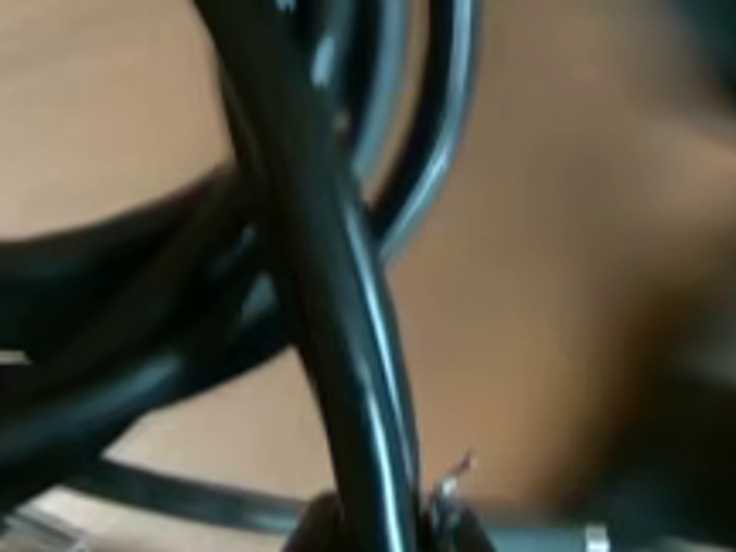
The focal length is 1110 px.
Prompt: What's the depth to the point at (720, 199)? (in cm) Digits only.
Response: 44.9

Prompt: What's the depth to the point at (318, 230)? (in cm) Digits only.
Response: 8.3

Prompt: What's the depth to the point at (287, 155)? (in cm) Digits only.
Response: 8.3

Prompt: What's the depth to the point at (322, 253)? (in cm) Digits only.
Response: 8.4

Prompt: What's the depth to the point at (46, 526)? (in cm) Digits only.
Response: 26.3

Prompt: What's the depth to the point at (56, 138)? (in cm) Digits only.
Response: 24.4

